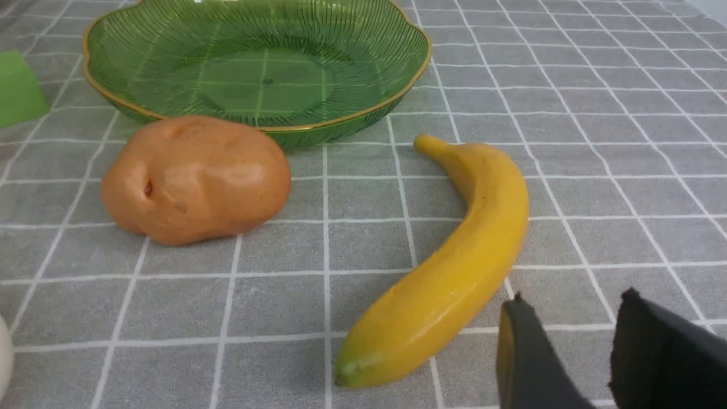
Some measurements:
d(the green plate at (255, 63), the potato at (196, 179)) - 8.8 in
depth of the green plate at (255, 63) - 17.3 in
estimated depth of the potato at (196, 179) - 9.7 in
